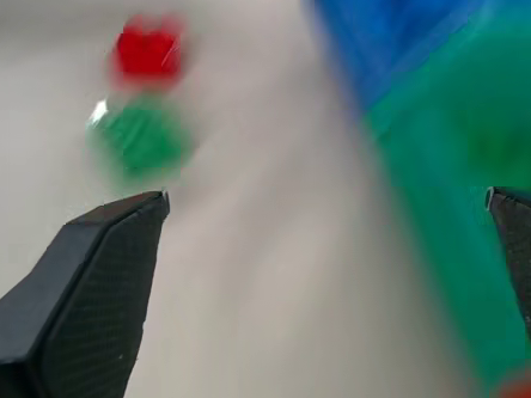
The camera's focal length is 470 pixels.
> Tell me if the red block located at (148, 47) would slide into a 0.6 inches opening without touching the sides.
no
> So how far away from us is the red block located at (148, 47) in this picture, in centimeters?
24.2
